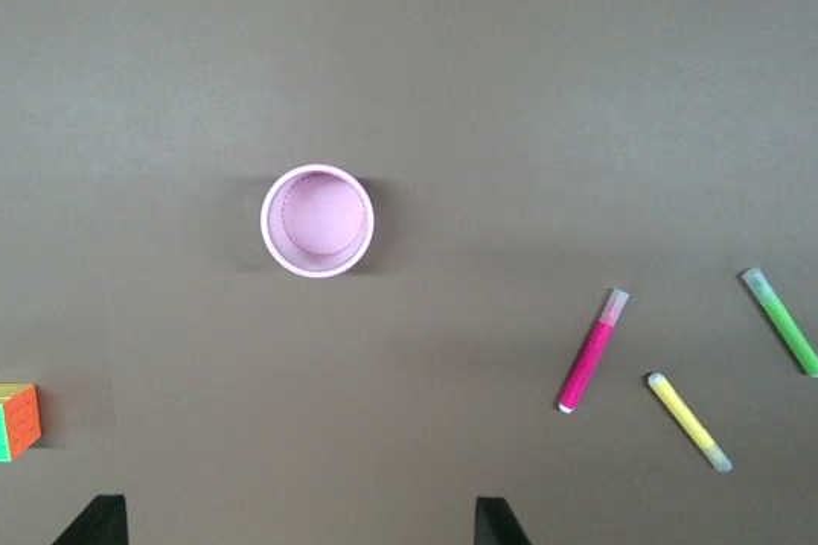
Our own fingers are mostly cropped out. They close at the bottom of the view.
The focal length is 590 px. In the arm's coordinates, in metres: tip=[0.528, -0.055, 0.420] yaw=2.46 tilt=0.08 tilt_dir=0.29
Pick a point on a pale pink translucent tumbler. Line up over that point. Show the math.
Pale pink translucent tumbler: pixel (319, 212)
Going straight down, the gripper lands at: (347, 307)
Offset right in the picture ≈ -0.024 m
Offset up in the picture ≈ 0.094 m
Picture right, in the arm's axes = (cos(yaw), sin(yaw)) = (cos(2.46), sin(2.46)) = (-0.777, 0.630)
Picture up, in the arm's axes = (-sin(yaw), cos(yaw)) = (-0.630, -0.777)
Move = offset right × picture right + offset up × picture up = -0.024 × (-0.777, 0.630) + 0.094 × (-0.630, -0.777) = (-0.041, -0.088) m
Target = tip + move = (0.528, -0.055) + (-0.041, -0.088) = (0.487, -0.143) m
Length of the move = √((-0.041)² + (-0.088)²) = 0.097 m
Lined up before the move (within 0.02 m)? 0.097 ≥ 0.02, so no
